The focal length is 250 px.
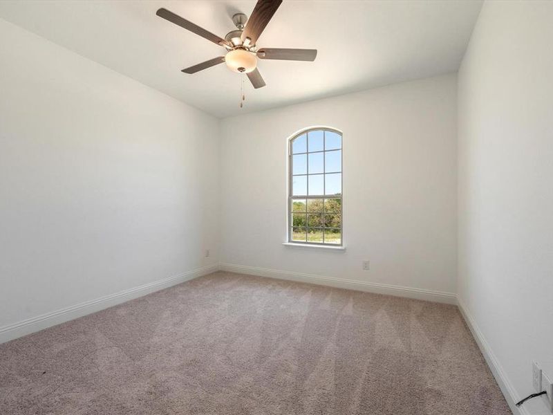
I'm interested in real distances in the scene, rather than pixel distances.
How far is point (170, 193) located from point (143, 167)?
21.3 inches

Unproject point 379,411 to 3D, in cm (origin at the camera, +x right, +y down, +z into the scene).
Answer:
(60, 118, 142)

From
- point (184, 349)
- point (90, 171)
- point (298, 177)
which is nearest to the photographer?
point (184, 349)

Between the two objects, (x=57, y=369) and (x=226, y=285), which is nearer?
(x=57, y=369)

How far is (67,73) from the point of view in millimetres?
2666

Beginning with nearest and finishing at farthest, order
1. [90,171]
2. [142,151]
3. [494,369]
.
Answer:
1. [494,369]
2. [90,171]
3. [142,151]

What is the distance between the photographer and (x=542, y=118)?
1.10 metres

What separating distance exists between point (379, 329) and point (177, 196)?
3.25m

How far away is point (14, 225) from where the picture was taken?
2.32 metres

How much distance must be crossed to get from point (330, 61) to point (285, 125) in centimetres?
142

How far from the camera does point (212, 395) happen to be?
158 centimetres

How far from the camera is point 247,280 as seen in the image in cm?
402

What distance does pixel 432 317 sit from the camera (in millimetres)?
2598

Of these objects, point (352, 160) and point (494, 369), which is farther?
point (352, 160)

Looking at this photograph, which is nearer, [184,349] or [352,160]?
[184,349]

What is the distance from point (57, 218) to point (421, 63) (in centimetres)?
423

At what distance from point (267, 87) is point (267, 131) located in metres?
0.90

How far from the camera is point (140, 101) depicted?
338cm

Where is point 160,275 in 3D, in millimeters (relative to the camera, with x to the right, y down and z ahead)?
(-1651, 977, 3628)

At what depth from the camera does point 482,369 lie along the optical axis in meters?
1.74

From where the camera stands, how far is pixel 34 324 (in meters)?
2.42

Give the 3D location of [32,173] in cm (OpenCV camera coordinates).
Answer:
(-230, -32, 243)

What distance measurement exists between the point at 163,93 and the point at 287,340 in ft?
11.9
